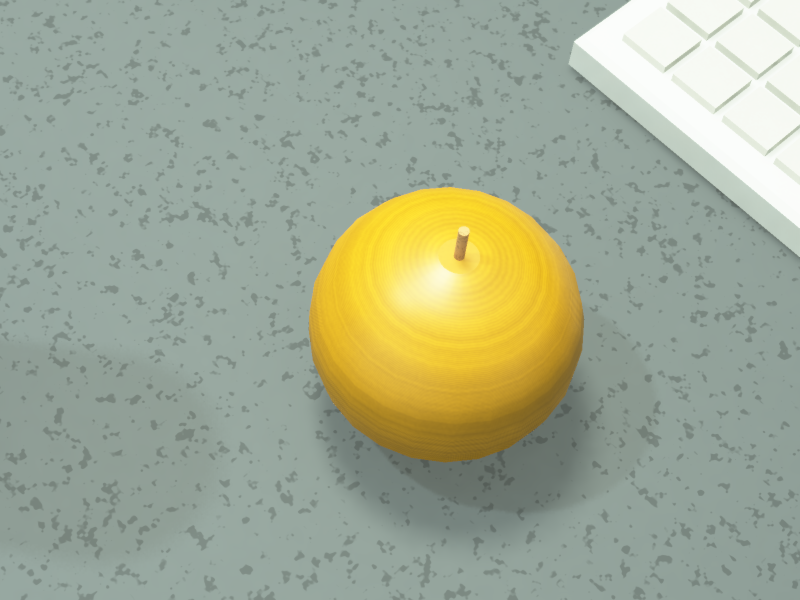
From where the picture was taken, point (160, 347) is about 40.5 cm away.
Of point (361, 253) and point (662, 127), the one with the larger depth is point (662, 127).
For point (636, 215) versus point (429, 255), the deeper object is point (636, 215).
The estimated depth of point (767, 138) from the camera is 43.3 cm.
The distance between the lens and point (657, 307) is 42.2 cm.
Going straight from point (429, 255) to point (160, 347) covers 8.8 cm.
